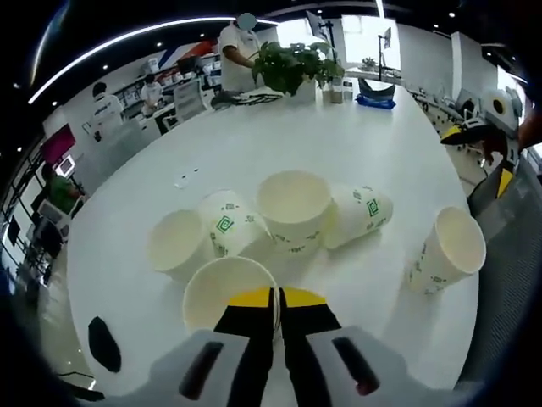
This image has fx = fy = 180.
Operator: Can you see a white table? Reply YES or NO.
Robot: YES.
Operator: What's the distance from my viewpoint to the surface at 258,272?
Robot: Estimated at 0.122 meters.
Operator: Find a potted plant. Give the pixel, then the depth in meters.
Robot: 293,69, 0.530 meters
